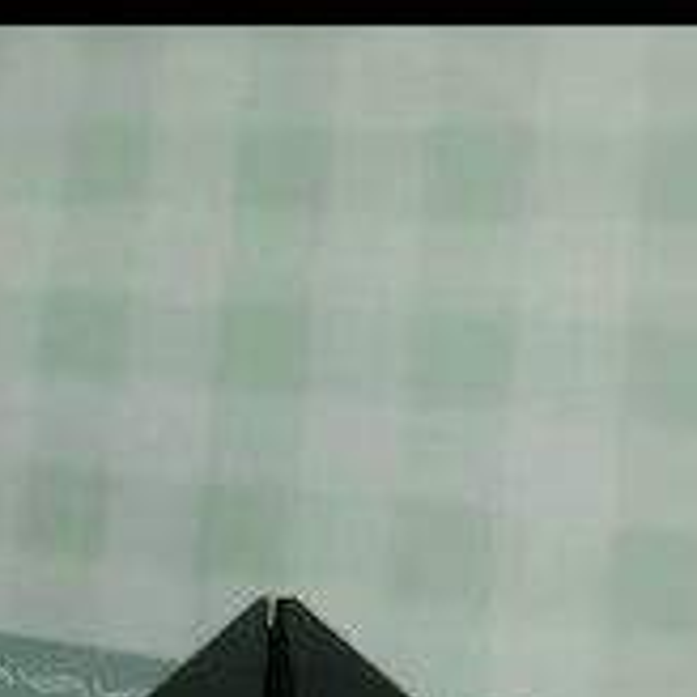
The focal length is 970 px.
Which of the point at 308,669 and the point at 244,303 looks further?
the point at 244,303

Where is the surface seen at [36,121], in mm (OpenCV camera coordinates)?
(-140, -102, 436)

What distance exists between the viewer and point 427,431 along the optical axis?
15.19 inches

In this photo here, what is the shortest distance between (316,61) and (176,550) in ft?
0.696

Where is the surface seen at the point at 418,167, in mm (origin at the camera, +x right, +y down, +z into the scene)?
(28, -72, 403)

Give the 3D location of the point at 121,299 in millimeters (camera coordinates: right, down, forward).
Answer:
(-97, -21, 414)

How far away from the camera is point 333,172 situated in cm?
40.9

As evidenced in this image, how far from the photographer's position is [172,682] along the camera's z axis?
14.5 centimetres

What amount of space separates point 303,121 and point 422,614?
0.680 feet

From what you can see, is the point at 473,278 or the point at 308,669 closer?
the point at 308,669

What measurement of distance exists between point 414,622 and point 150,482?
0.404 feet

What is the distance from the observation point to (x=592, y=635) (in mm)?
365

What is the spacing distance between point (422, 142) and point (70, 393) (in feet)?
0.594

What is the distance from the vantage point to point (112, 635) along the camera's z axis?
396 mm

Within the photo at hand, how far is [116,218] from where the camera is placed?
421 mm

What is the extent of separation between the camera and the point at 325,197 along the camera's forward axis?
40.8cm

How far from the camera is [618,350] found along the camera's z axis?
378 millimetres

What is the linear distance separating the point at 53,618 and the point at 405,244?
216mm

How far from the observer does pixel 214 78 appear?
0.427 meters

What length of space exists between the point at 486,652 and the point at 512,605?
2.0cm

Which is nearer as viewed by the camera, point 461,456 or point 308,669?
point 308,669
